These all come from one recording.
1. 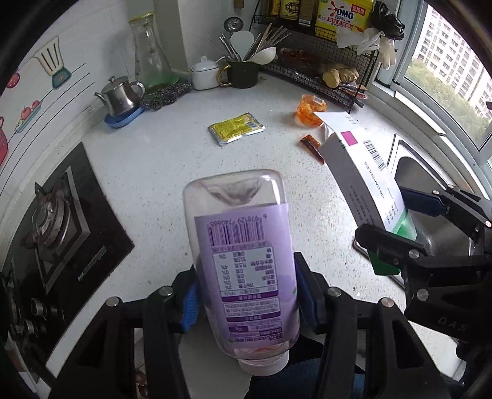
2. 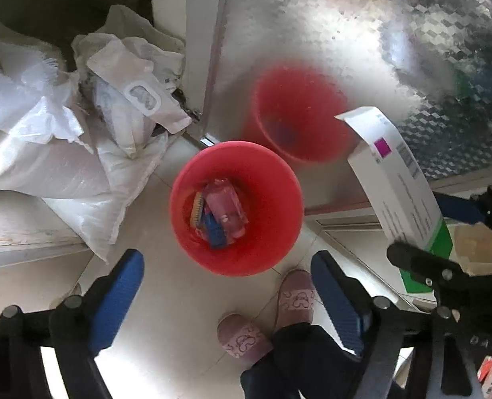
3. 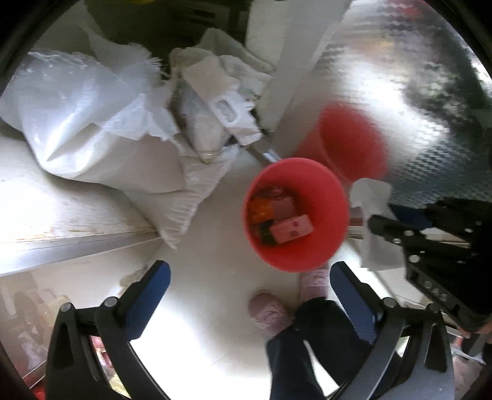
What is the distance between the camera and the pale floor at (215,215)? 57 cm
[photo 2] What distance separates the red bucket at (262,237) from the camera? 51 cm
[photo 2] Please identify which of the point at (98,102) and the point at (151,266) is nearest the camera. The point at (98,102)
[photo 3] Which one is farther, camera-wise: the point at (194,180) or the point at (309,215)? The point at (309,215)
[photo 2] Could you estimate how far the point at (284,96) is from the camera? 28 cm
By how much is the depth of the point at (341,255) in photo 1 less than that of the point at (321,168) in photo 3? 11 cm
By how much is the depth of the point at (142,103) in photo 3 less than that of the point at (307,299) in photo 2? 45 cm
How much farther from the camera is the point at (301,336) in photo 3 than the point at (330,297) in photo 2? 35 cm
